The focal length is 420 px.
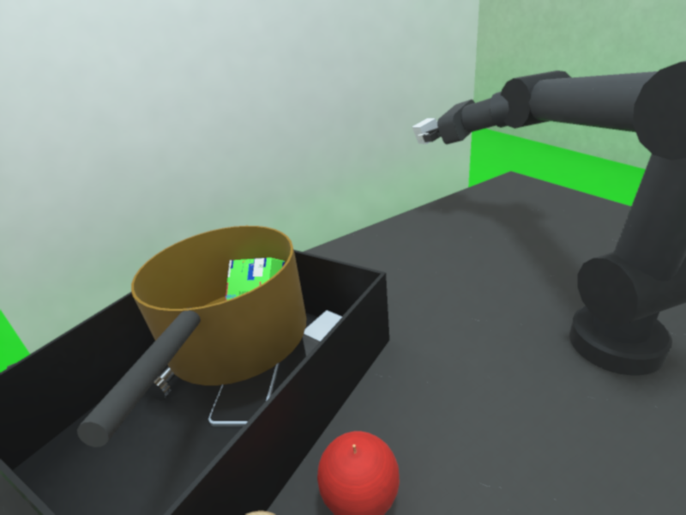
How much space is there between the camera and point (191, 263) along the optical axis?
611 mm

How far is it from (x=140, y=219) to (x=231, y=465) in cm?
60.5

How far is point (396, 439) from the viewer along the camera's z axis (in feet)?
1.570

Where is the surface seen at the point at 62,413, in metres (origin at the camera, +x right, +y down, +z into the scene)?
(-0.353, 0.195, 0.526)

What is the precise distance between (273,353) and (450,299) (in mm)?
315

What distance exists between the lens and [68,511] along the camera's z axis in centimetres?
44.2

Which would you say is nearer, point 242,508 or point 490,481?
point 242,508

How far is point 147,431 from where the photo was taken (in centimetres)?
51.8

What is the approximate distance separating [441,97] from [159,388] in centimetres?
94.8

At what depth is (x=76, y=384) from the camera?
53.4cm

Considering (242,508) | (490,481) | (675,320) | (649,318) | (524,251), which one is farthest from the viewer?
(524,251)

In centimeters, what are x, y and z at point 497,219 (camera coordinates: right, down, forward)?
(33.2, -8.2, 90.0)

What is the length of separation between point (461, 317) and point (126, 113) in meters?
0.667

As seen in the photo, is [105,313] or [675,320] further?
[675,320]

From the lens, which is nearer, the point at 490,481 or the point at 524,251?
the point at 490,481

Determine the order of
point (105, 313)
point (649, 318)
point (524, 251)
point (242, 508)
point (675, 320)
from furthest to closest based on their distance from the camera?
point (524, 251) > point (675, 320) > point (105, 313) > point (649, 318) > point (242, 508)

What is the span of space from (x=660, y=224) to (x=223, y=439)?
53.6cm

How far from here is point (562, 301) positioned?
2.137ft

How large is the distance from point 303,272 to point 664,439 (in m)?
0.478

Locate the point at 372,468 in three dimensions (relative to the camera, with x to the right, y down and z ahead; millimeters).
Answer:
(27, 190, 379)

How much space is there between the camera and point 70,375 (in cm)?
52.5

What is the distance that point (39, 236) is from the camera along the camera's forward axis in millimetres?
742

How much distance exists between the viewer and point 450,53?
1.057 meters
